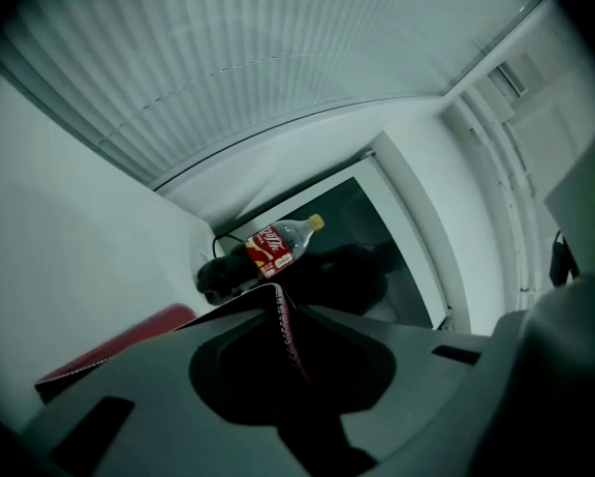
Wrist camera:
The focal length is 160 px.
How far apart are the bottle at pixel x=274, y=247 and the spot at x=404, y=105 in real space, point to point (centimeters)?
86.3

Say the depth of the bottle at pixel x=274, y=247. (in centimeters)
24.0

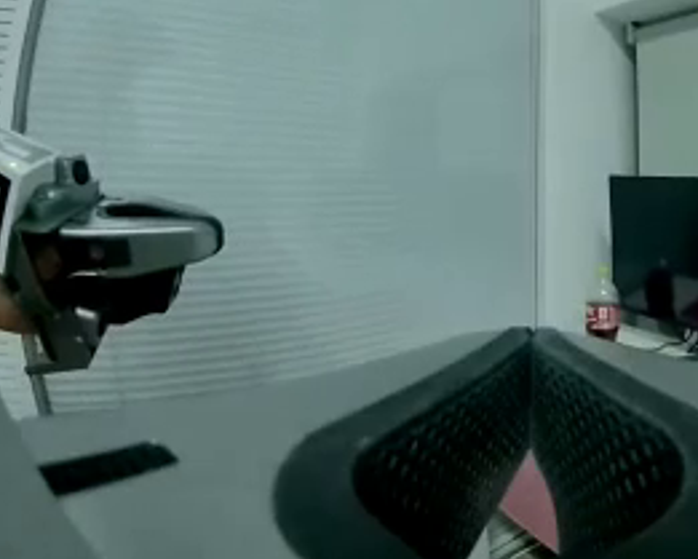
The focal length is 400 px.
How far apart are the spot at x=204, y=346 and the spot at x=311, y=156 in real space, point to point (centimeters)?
39.8

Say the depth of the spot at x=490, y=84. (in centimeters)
84.1

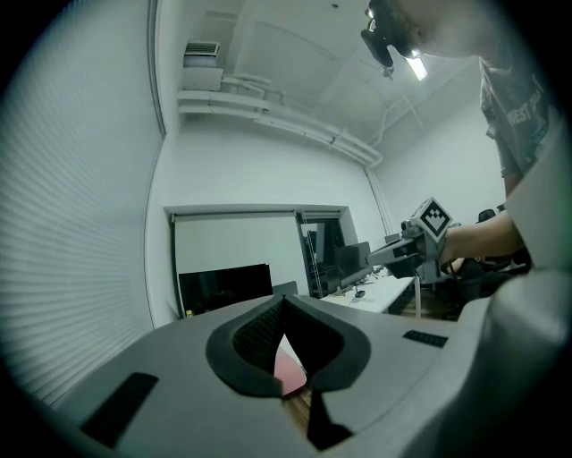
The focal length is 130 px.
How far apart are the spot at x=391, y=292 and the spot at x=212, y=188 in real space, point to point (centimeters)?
166.0

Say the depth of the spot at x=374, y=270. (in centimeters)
143.4

